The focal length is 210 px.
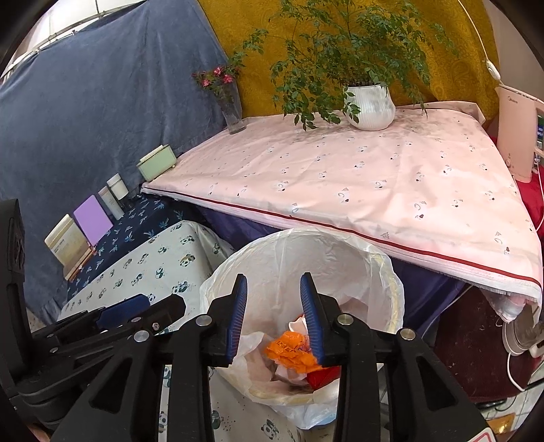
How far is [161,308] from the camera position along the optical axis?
120 mm

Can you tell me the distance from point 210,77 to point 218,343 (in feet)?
3.700

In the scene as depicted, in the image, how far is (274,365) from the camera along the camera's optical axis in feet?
0.971

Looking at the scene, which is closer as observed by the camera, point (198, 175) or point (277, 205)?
point (277, 205)

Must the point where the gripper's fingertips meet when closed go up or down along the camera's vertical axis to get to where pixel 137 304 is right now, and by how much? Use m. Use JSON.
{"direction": "down", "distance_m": 0.031}

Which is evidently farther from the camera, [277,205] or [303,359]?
[277,205]

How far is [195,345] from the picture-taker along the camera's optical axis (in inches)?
2.43

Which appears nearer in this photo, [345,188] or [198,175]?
[345,188]

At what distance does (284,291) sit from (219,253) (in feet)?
0.869

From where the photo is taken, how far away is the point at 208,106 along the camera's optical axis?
41.34 inches

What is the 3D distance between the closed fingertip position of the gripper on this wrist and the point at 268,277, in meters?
0.240

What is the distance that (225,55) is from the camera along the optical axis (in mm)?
803

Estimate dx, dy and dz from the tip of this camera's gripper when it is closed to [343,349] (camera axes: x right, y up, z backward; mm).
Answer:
(24, -6, 66)

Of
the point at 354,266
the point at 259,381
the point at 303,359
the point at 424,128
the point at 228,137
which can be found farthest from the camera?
the point at 228,137

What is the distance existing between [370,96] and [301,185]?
0.343 m

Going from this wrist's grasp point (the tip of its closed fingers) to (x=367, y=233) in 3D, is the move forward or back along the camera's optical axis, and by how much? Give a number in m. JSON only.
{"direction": "forward", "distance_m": 0.128}

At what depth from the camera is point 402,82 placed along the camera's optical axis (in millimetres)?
322

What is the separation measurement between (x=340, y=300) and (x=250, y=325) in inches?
6.86

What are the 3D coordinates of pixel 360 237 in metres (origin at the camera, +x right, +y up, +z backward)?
(0.117, -0.012, -0.267)

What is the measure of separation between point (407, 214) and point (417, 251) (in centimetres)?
5.8

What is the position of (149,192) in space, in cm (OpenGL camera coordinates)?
(-57.4, 16.8, -85.0)

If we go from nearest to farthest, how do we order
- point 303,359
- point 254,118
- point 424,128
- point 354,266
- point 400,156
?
point 303,359
point 354,266
point 400,156
point 424,128
point 254,118

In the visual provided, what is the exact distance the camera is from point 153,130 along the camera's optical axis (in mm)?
909

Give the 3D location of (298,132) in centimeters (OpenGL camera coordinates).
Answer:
(8.4, 33.0, -66.4)

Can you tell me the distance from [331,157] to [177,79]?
1.015m

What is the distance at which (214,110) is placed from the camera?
42.93 inches

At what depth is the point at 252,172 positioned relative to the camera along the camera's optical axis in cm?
51.3
